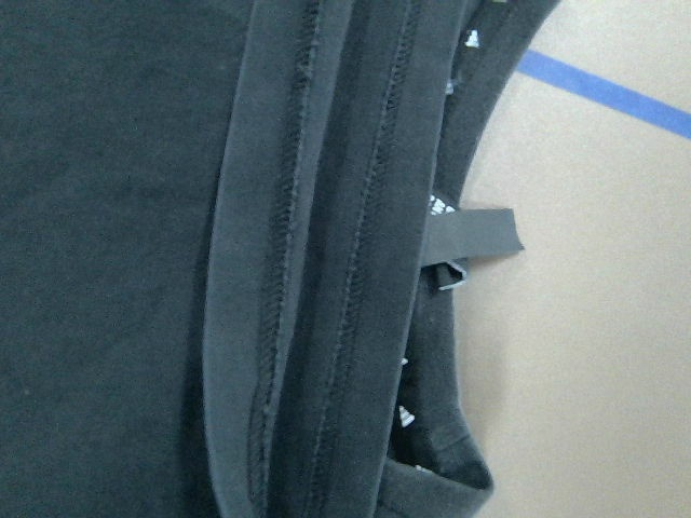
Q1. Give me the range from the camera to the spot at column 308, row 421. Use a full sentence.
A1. Looking through the camera, the spot at column 308, row 421 is about 154 mm away.

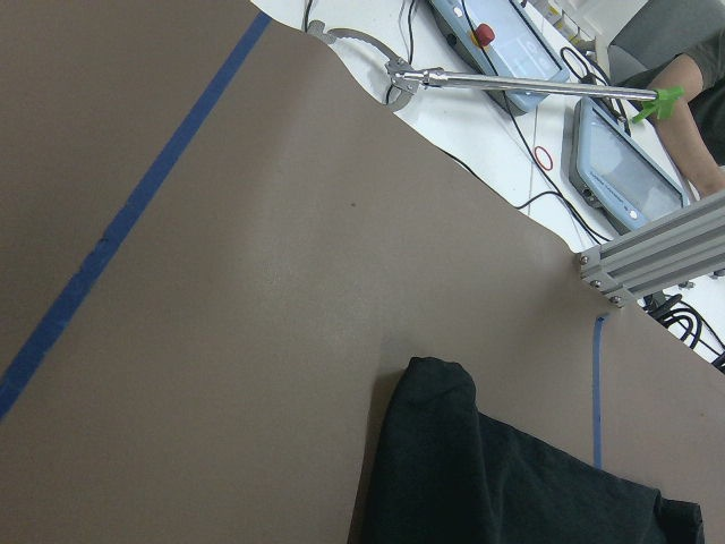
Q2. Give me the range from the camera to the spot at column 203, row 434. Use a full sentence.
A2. Looking through the camera, the spot at column 203, row 434 is about 263 mm away.

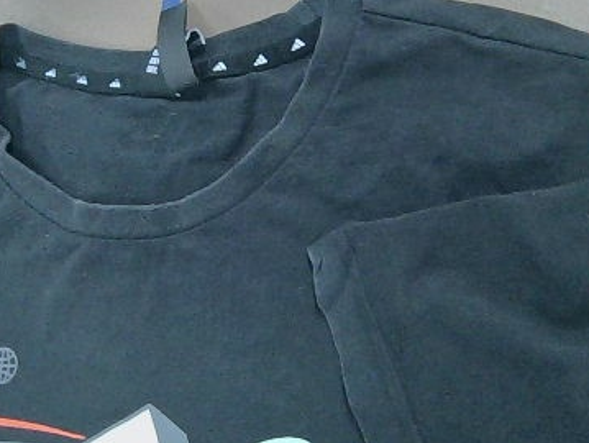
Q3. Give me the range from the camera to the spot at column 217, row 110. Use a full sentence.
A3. Looking through the camera, the spot at column 217, row 110 is about 357 mm away.

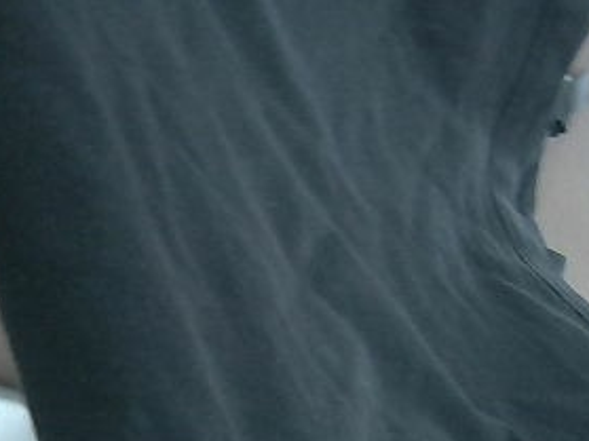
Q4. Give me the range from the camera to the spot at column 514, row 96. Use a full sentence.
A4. Looking through the camera, the spot at column 514, row 96 is about 417 mm away.

